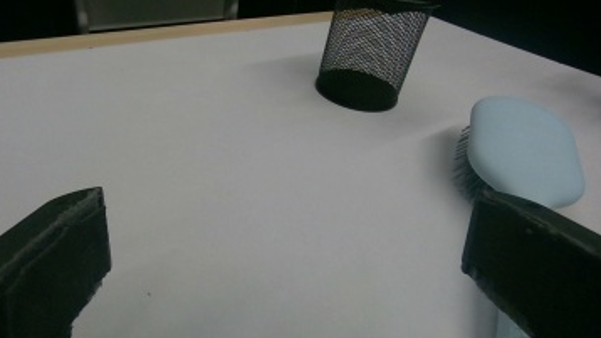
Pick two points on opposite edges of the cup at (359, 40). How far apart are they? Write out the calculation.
Actual span ≈ 7.4 cm
Edge pixels: (330, 34), (413, 52)
Span in the image = √((413 − 330)² + (52 − 34)²) = 85 px
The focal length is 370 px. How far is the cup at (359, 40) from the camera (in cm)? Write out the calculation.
Distance = focal length × actual span / span in the image = 370 × 7.4 / 85 = 32.2 cm
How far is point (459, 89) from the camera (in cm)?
41.8
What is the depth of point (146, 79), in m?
0.337
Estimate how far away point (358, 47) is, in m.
0.310
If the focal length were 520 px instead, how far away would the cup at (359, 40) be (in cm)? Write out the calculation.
Distance = focal length × actual span / span in the image = 520 × 7.4 / 85 = 45.3 cm
